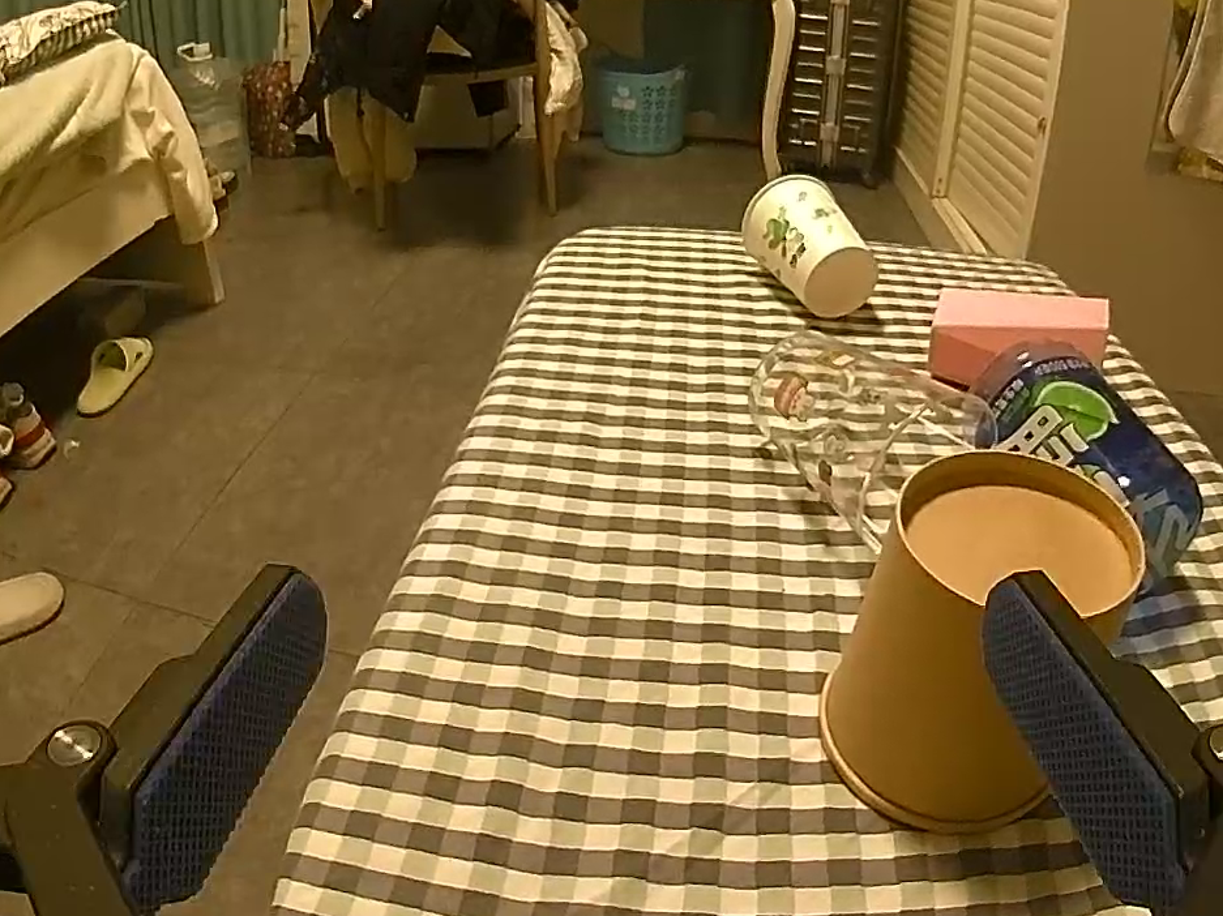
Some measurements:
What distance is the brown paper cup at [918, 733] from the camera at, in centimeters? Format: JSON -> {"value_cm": 18.9}
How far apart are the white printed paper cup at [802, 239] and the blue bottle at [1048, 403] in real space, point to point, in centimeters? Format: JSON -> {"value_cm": 21.7}
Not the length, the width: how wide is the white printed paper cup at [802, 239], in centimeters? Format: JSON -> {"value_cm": 5.8}
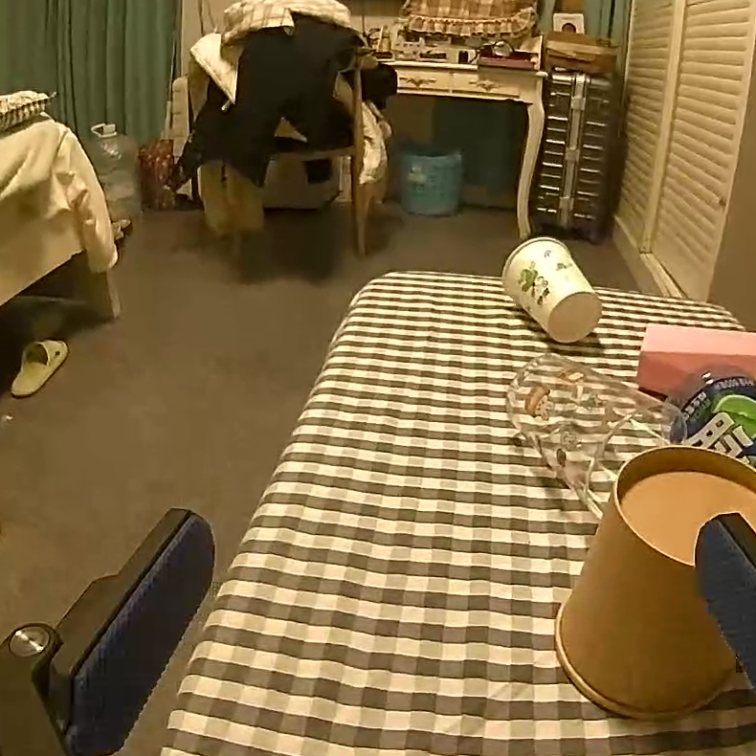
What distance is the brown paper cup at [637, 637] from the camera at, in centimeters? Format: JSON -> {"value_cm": 18.8}
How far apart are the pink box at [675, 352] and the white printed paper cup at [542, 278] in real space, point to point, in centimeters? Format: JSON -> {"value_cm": 14.0}
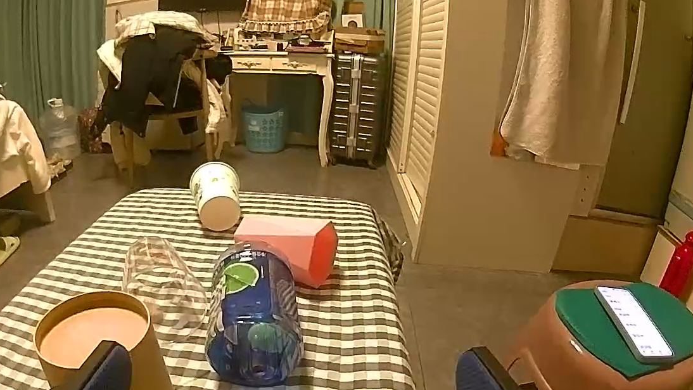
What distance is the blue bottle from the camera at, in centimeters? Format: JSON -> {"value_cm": 24.6}
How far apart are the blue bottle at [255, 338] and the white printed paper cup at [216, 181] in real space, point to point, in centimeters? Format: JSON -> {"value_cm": 29.0}
